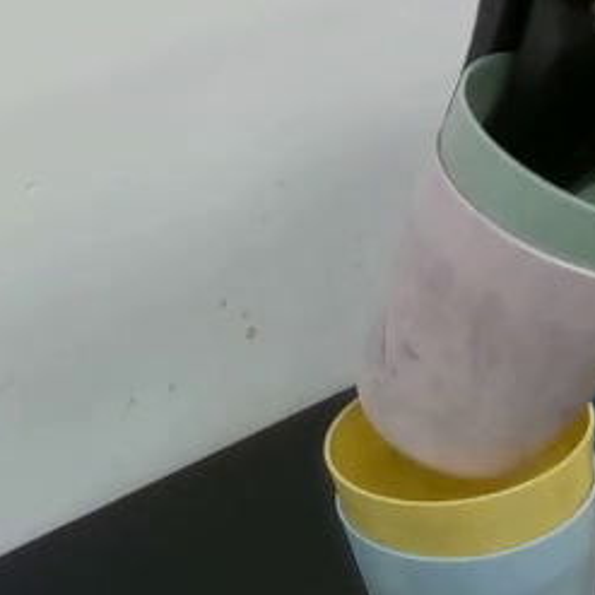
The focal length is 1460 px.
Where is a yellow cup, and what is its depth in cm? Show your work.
Pixel: (408, 507)
Opposite edges: (334, 474), (592, 485)
Size in pixels = sqrt((592 - 334)**2 + (485 - 474)**2) = 258 px
True size ~ 7.6 cm
Depth = focal length * true size / size in pixels = 1460 * 7.6 / 258 = 43.0 cm
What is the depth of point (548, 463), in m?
0.444
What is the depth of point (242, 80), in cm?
60.5
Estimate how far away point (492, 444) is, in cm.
41.3
